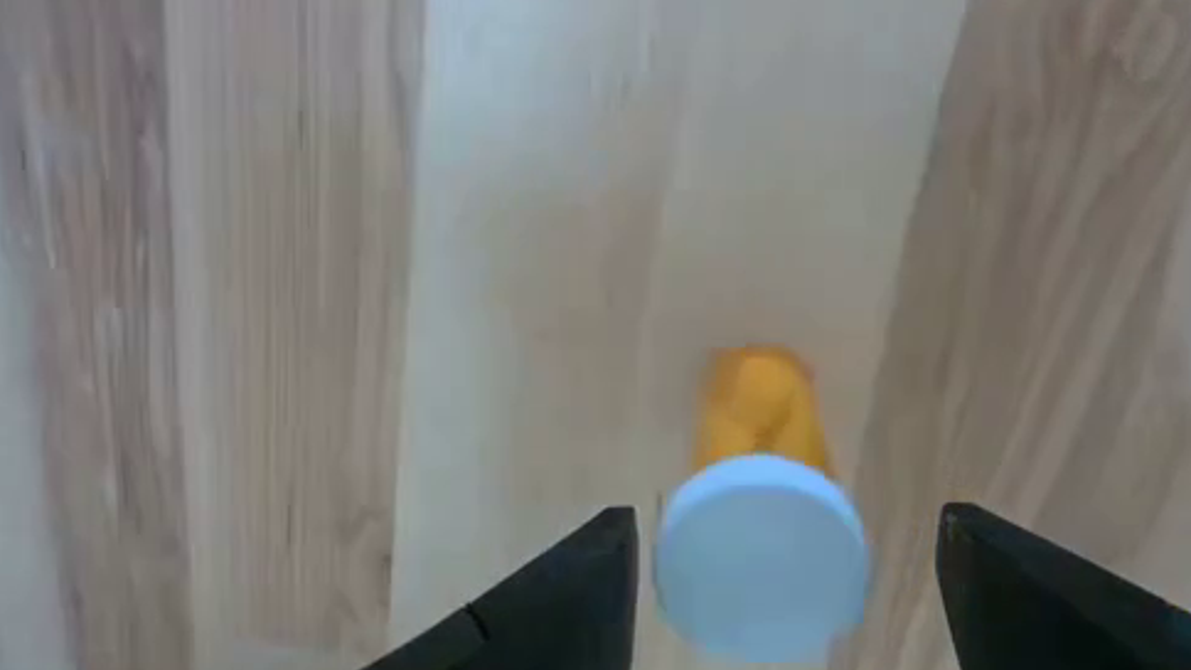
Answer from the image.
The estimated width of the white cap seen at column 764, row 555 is 2.6 cm.
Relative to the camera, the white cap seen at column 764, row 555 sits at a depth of 9.6 cm.
